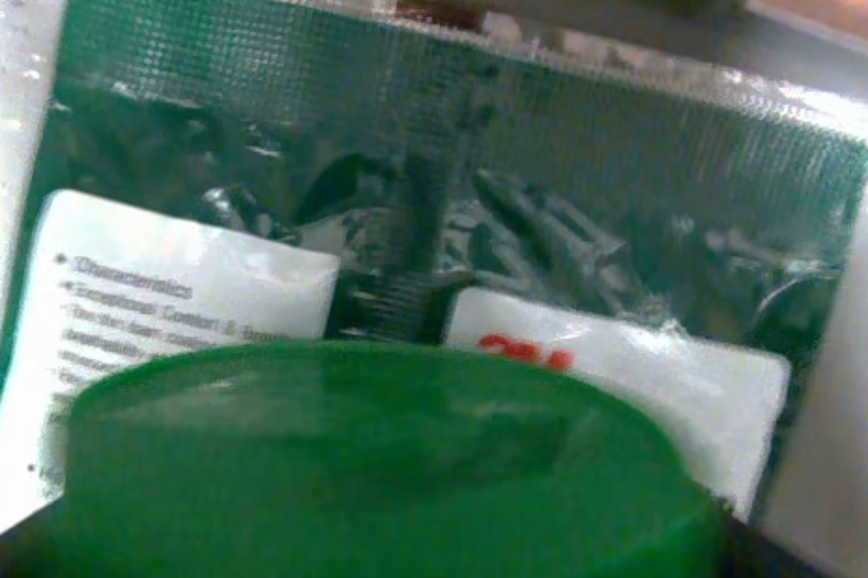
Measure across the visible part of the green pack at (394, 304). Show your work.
Physical size ≈ 13.8 cm
Edges: (20, 234), (805, 382)
Size in pixels = √((805 − 20)² + (382 − 234)²) = 799 px
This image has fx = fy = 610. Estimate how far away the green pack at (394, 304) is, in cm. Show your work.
Depth = focal length × physical size ÷ size in pixels = 610 × 13.8 ÷ 799 = 10.5 cm
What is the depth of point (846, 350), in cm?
10.5
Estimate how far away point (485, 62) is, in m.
0.102
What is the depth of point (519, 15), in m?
0.101
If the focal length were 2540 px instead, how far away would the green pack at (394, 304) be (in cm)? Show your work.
Depth = focal length × physical size ÷ size in pixels = 2540 × 13.8 ÷ 799 = 43.9 cm
